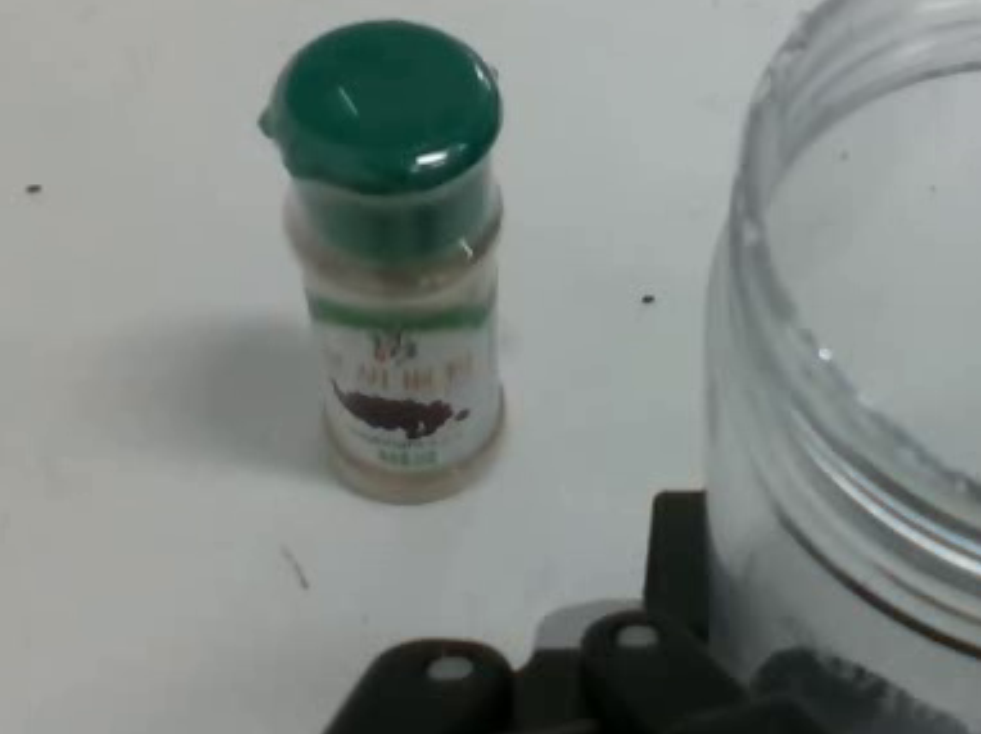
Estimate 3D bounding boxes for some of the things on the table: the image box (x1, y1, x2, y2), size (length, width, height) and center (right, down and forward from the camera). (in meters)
green-capped spice bottle: [262, 21, 503, 503], [0.036, 0.034, 0.103], [-0.014, -0.012, 0.296] m

